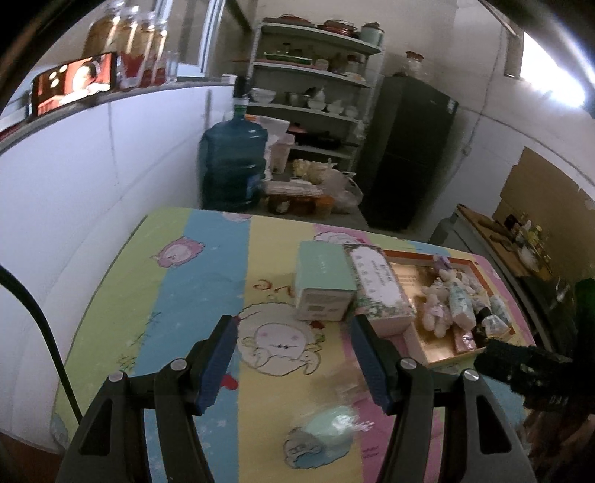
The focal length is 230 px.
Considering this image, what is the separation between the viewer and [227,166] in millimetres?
849

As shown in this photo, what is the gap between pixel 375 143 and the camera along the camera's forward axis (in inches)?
68.26

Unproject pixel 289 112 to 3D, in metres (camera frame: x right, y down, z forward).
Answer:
(-0.053, -1.293, 1.696)

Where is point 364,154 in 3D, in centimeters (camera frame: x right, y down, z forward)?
(66.5, -101.7, 195.6)

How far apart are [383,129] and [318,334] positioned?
1.910m

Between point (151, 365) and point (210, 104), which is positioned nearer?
point (151, 365)

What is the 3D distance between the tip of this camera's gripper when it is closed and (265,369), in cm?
14.5

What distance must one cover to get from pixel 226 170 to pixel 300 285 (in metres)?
0.765

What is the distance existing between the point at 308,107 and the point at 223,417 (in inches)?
77.55

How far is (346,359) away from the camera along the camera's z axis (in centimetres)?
26.3

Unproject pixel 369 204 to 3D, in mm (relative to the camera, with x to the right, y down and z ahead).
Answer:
(657, -495, 1924)

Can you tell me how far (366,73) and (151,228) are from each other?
213.9cm

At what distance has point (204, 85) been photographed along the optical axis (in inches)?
24.25

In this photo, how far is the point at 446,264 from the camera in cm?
37.3

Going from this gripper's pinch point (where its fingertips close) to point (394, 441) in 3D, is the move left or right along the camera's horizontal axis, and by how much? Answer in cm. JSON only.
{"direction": "right", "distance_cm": 2.8}

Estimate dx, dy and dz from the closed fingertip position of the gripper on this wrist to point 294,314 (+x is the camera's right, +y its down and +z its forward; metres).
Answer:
(0.000, 0.038, 0.172)

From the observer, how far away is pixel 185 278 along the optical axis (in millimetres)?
313

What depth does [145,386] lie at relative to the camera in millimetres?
63

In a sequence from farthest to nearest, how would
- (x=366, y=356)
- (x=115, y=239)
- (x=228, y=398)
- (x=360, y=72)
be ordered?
(x=360, y=72), (x=115, y=239), (x=228, y=398), (x=366, y=356)

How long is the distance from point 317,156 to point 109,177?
1.861 m

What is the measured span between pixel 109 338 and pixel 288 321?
248mm

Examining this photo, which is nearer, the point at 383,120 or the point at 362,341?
the point at 362,341

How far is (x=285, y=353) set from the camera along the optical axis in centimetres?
25.8

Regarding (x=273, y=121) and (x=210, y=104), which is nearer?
(x=210, y=104)

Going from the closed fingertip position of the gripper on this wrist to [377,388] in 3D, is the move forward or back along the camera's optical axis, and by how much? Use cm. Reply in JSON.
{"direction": "back", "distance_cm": 5.6}

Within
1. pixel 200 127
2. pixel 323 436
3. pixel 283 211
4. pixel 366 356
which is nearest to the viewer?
pixel 366 356

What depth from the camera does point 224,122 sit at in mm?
777
